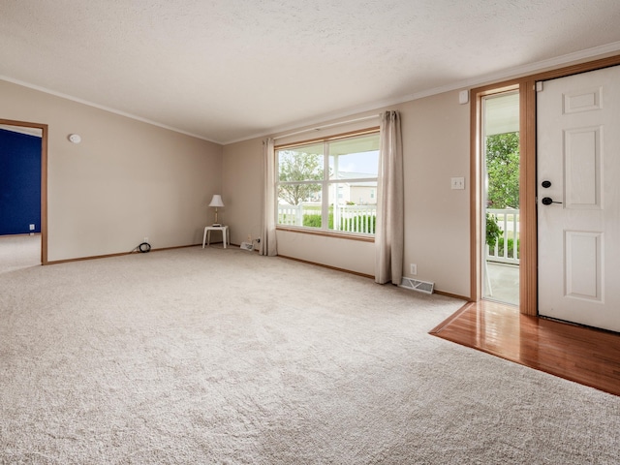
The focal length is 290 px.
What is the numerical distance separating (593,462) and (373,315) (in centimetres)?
158

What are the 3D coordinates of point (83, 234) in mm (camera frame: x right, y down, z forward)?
(-3682, 39, 4801)

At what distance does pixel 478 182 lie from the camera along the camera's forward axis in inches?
117

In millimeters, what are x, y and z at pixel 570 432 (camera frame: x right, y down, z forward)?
(1115, 857, 1264)

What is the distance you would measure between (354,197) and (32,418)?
3.89 metres

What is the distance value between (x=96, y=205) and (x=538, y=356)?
19.7ft

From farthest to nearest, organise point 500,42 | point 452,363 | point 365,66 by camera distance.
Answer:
point 365,66, point 500,42, point 452,363

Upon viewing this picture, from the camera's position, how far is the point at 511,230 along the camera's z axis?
4648mm

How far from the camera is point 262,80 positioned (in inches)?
134

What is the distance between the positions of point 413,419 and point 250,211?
16.7ft

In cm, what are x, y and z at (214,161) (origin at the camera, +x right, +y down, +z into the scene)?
(-211, -158, 653)

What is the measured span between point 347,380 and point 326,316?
94 cm

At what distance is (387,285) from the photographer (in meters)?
3.55

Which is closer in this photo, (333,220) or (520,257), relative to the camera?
(520,257)

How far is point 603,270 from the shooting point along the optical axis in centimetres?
233

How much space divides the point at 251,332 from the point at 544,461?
1.74 meters

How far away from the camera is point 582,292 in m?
2.43

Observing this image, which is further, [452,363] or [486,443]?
[452,363]

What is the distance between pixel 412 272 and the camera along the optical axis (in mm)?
3482

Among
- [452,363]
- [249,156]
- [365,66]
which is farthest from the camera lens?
[249,156]

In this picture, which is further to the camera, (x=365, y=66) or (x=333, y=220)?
(x=333, y=220)

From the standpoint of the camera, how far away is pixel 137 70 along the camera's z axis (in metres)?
3.44

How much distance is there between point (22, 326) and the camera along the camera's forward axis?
228 centimetres
